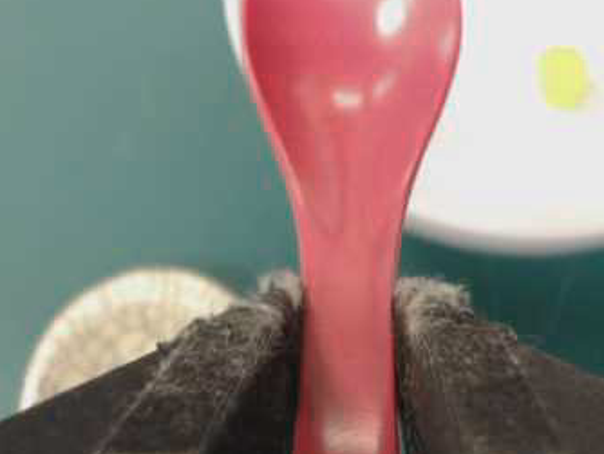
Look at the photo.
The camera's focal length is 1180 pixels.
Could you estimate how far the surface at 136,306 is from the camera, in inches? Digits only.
12.1

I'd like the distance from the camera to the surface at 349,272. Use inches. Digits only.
6.6

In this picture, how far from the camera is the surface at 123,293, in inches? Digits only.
12.1

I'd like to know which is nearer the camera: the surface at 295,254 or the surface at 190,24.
surface at 295,254

